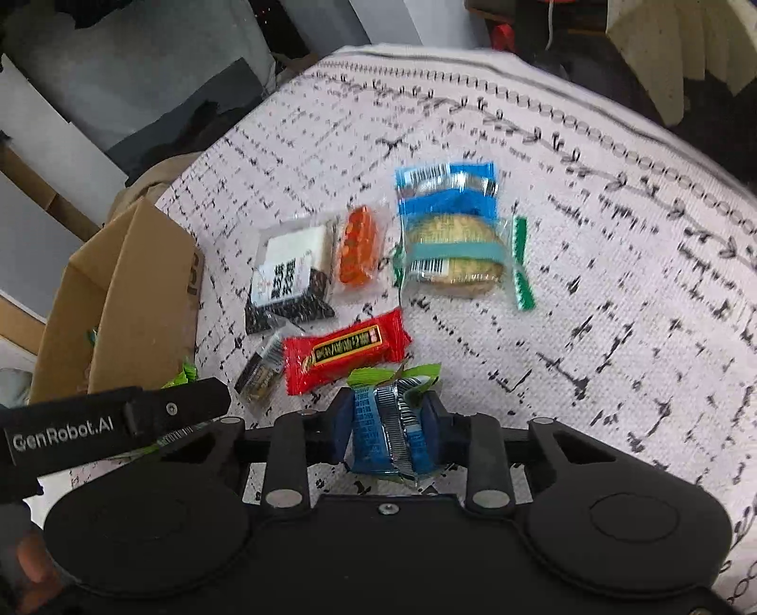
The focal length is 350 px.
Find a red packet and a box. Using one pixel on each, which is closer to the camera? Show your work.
Red packet: pixel (313, 362), depth: about 18.1 cm
Box: pixel (130, 285), depth: about 20.3 cm
Comparison: 18.1 < 20.3
Answer: red packet
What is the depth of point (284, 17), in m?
1.234
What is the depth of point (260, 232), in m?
0.278
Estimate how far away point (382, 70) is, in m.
0.334
